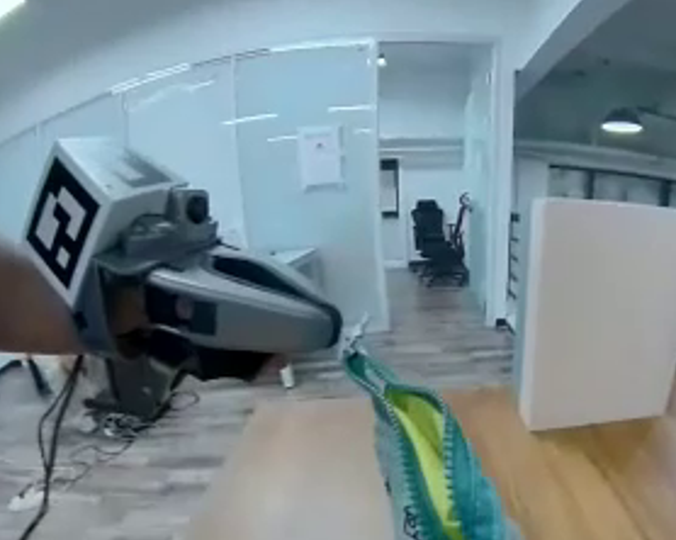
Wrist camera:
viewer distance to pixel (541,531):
266 millimeters
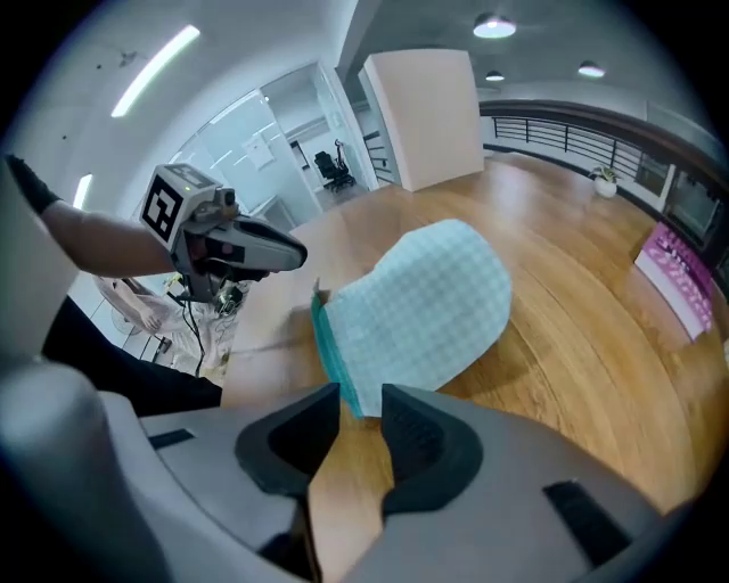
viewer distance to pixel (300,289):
279 millimeters
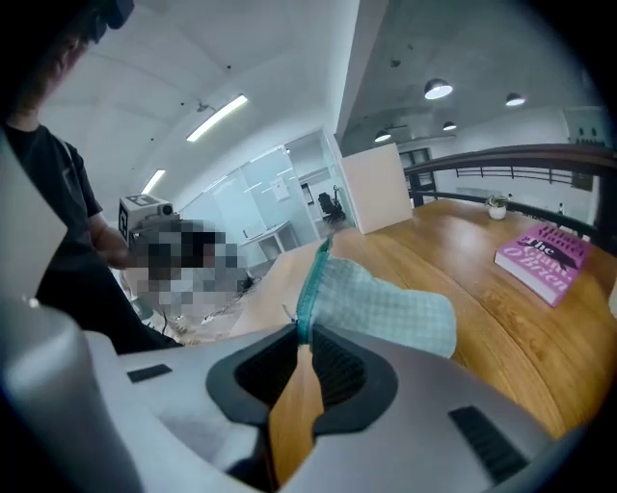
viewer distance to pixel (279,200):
3090 millimeters
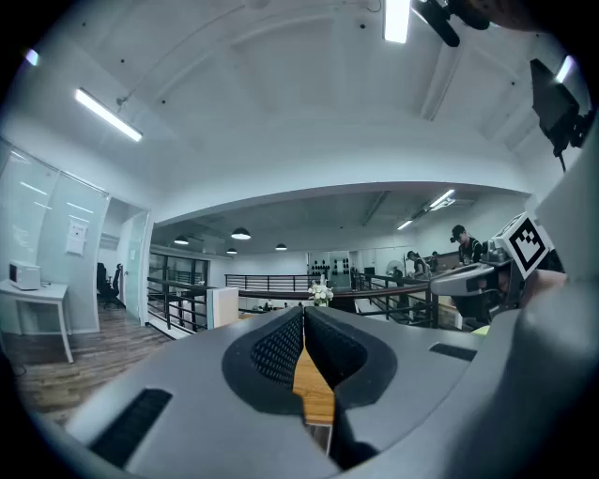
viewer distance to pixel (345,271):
6597 millimeters
